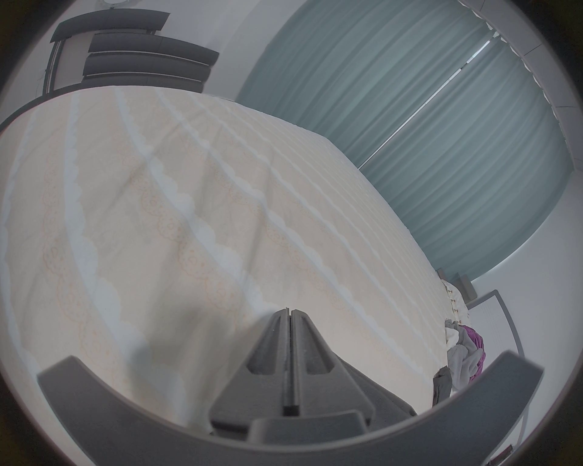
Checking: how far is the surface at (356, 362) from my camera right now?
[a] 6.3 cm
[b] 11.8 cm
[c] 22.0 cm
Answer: [b] 11.8 cm
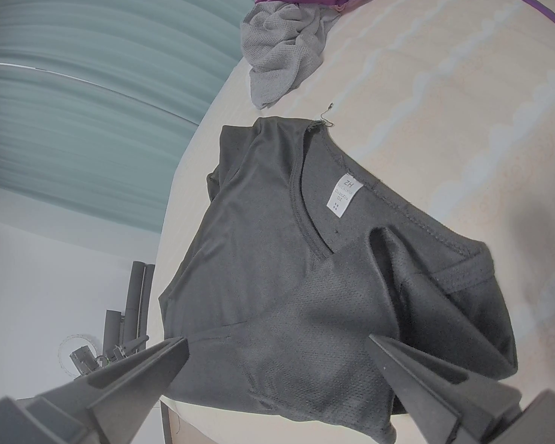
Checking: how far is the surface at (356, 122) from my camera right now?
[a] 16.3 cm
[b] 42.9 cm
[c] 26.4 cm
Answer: [a] 16.3 cm
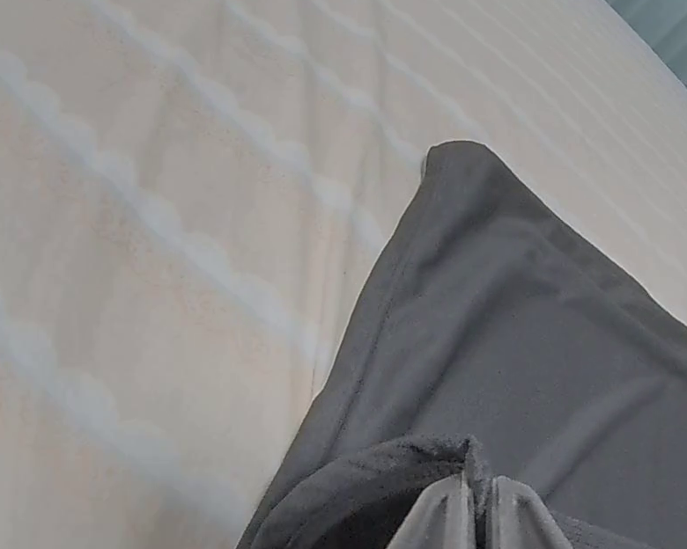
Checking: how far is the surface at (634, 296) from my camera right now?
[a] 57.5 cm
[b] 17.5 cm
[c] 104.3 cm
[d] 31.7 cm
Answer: [d] 31.7 cm
